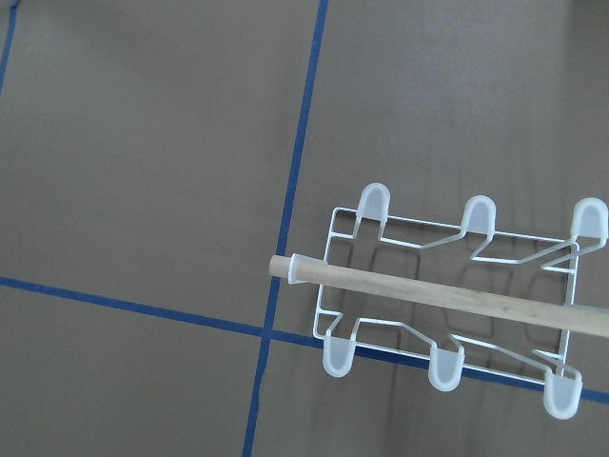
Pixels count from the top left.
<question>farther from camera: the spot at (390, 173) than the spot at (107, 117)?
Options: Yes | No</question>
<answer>No</answer>
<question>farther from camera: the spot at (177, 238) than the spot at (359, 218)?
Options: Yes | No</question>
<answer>Yes</answer>
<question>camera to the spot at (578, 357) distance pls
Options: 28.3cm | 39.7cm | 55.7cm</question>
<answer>39.7cm</answer>
